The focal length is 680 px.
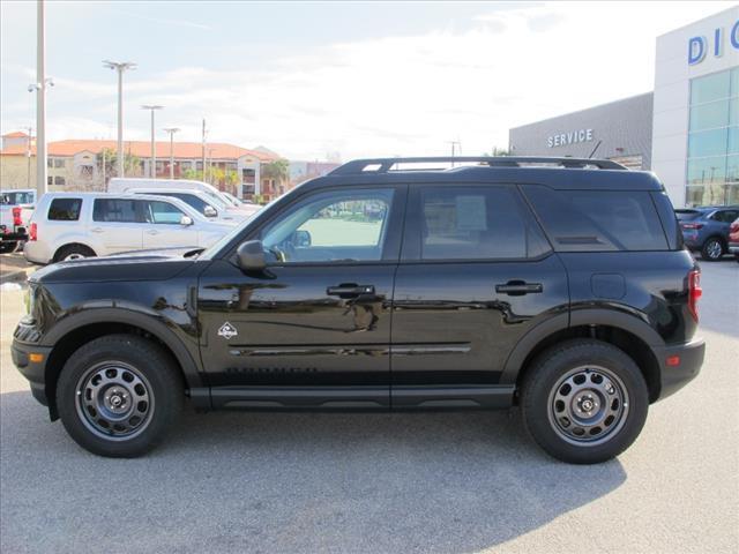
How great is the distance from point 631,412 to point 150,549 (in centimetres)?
288

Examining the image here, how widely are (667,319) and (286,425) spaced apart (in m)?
2.69

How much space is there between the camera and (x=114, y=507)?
3.65 metres

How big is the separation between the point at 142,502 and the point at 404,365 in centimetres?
167

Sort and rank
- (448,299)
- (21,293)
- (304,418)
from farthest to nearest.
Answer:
(21,293) → (304,418) → (448,299)

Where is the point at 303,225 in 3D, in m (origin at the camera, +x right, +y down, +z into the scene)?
(-0.42, -0.33, 4.36)

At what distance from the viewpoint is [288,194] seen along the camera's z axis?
4371 millimetres

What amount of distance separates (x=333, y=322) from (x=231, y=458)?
1117mm

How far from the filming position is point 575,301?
4172mm

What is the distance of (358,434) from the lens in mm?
4797

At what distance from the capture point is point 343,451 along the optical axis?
4.47 m

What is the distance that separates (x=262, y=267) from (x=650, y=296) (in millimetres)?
2390

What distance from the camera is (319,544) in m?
3.28

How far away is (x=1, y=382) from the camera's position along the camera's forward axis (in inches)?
237

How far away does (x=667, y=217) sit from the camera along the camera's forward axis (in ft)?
14.3

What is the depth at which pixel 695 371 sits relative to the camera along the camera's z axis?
4.36 m

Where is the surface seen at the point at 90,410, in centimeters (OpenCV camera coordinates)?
(-178, 85, 435)

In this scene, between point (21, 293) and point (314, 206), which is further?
point (21, 293)

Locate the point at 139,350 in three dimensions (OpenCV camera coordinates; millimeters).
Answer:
(-1442, 459, 4266)

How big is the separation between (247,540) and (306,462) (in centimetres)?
101

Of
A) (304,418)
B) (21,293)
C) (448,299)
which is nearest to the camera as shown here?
(448,299)

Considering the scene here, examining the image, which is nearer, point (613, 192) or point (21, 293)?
point (613, 192)
